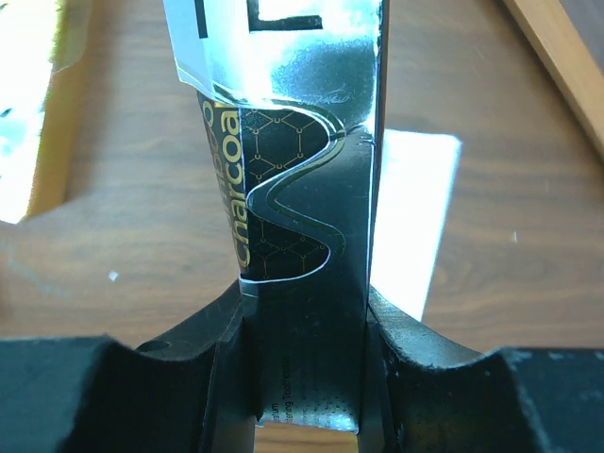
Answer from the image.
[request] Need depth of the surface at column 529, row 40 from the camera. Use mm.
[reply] 218
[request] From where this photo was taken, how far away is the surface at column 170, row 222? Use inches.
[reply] 9.8
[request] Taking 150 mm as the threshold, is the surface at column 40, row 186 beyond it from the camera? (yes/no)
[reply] Yes.
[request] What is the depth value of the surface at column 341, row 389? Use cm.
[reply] 10.8
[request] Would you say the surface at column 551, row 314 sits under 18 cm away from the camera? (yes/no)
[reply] No.
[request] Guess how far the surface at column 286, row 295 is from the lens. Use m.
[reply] 0.098
